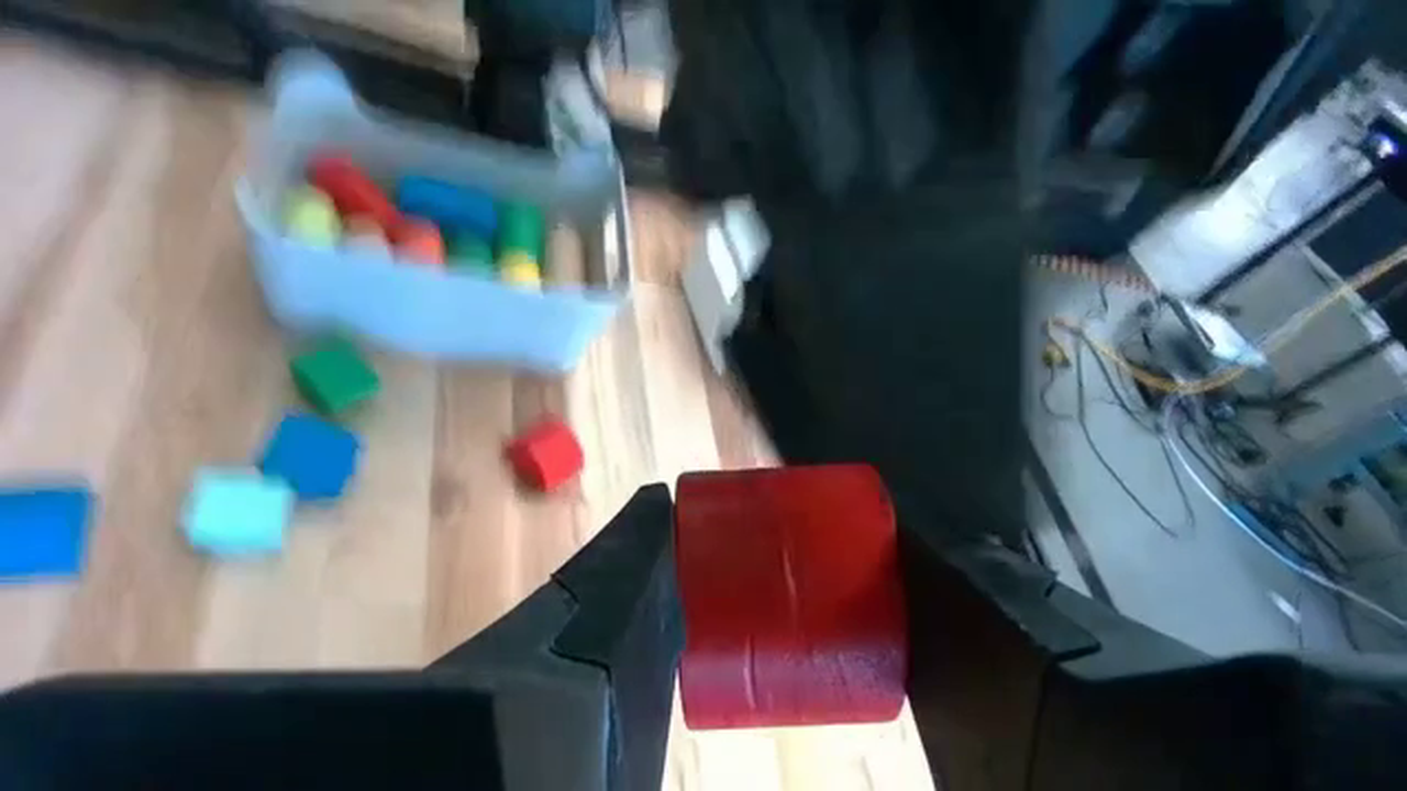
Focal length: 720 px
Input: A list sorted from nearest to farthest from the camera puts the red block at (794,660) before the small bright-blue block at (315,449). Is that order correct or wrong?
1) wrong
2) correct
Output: 2) correct
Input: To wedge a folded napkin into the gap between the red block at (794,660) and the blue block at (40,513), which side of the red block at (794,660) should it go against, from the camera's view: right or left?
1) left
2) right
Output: 1) left
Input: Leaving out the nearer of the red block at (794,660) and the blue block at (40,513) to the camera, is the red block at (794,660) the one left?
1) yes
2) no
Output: 2) no
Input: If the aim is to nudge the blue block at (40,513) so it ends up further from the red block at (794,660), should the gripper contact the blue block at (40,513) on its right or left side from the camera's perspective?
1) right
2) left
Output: 1) right
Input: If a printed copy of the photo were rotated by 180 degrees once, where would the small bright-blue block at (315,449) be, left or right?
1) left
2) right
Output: 2) right
